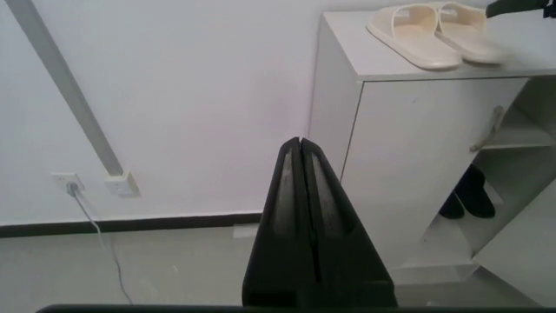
Q: From the camera's viewpoint, is pixel [88, 234] closer in than pixel [479, 138]?
A: no
Q: How far into the scene is pixel [375, 146], counting from the camera?
A: approx. 41.3 cm
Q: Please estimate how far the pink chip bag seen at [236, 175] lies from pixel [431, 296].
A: not found
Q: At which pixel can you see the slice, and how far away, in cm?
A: no slice visible
Q: camera to the cabinet seen at [408, 165] distance pls
A: approx. 45.1 cm
